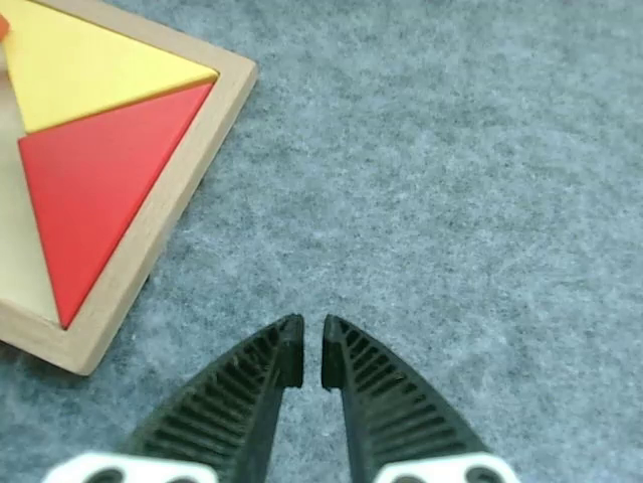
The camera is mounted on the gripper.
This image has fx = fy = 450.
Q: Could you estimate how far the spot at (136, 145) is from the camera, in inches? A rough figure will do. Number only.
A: 6
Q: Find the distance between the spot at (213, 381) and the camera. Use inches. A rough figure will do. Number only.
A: 4
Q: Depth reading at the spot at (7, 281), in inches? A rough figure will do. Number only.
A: 6
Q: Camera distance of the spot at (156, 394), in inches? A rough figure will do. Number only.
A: 6
